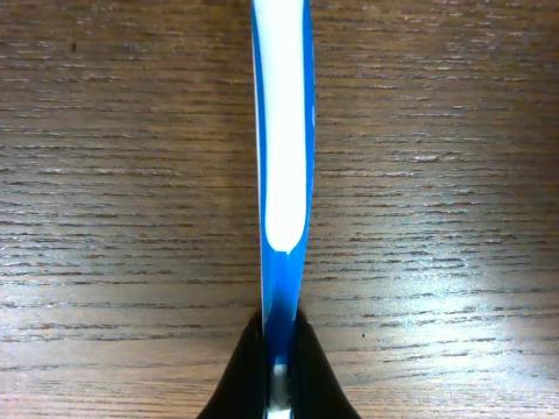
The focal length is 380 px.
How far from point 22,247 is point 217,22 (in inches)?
2.53

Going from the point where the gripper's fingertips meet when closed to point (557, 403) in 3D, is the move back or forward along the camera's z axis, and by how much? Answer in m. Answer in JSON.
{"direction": "forward", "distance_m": 0.018}

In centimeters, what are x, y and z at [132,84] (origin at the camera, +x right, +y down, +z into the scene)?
(-2.7, -2.3, 7.0)

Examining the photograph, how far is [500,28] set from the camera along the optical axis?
67 mm

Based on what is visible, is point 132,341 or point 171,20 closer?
point 171,20

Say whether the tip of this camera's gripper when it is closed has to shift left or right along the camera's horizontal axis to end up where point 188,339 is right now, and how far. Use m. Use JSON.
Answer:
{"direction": "left", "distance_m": 0.023}

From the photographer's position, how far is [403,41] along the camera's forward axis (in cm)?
6.8

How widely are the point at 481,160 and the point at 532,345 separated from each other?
0.06 m

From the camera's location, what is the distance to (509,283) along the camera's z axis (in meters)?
0.09

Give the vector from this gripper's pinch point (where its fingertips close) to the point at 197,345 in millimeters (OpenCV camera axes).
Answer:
(-21, 1, 3)

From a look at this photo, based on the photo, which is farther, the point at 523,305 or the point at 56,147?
the point at 523,305

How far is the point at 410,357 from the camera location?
0.10 m

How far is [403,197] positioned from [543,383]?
0.259ft

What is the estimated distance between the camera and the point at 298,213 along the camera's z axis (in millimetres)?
77

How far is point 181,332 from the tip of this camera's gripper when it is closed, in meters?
0.03

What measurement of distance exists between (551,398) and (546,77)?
0.319 feet

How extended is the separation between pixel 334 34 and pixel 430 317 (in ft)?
0.23

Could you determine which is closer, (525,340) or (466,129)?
(466,129)

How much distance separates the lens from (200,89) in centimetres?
7.0

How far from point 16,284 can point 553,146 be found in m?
0.12

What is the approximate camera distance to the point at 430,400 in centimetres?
11.1

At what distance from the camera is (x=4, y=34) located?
0.07 metres

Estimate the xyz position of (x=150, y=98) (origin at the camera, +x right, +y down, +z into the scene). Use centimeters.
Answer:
(-2.4, -2.1, 7.1)

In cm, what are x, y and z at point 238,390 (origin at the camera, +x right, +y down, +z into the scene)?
(-0.7, 3.0, 6.3)

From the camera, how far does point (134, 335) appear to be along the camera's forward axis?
9.6 cm
